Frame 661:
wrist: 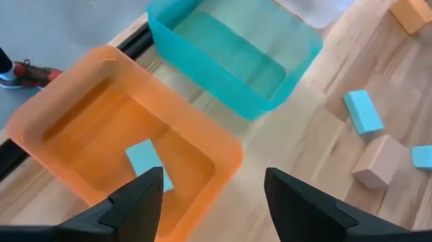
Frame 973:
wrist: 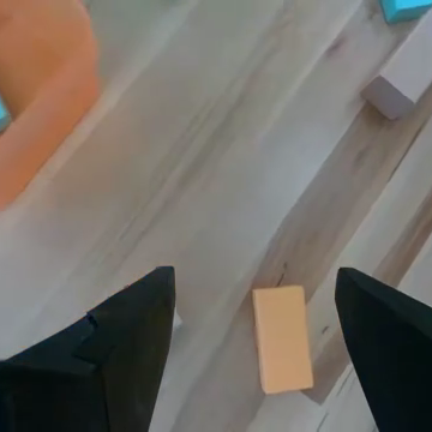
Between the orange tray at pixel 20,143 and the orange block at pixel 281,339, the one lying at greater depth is the orange block.
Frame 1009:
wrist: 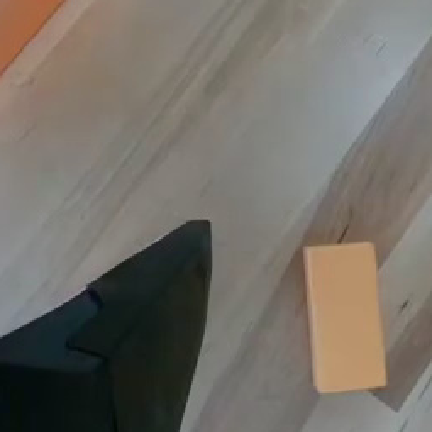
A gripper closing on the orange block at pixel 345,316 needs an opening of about 0.03 m.
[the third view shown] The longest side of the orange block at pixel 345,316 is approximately 0.06 m.
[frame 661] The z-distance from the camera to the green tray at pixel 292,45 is 0.33 m.
